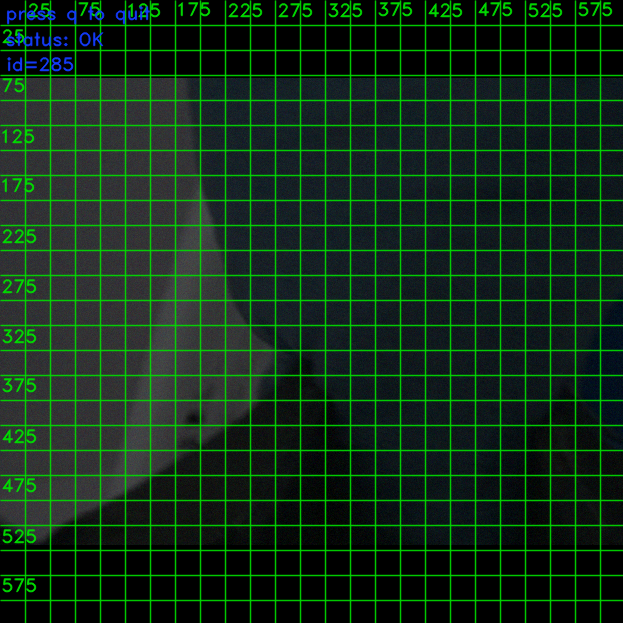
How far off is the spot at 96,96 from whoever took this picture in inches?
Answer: Approximately 14.5 in
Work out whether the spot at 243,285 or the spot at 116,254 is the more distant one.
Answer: The spot at 116,254
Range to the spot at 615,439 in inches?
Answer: Approximately 3.9 in
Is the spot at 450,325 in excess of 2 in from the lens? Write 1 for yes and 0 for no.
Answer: 1
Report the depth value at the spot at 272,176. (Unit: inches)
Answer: Approximately 4.6 in
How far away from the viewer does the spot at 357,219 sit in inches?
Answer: Approximately 4.3 in
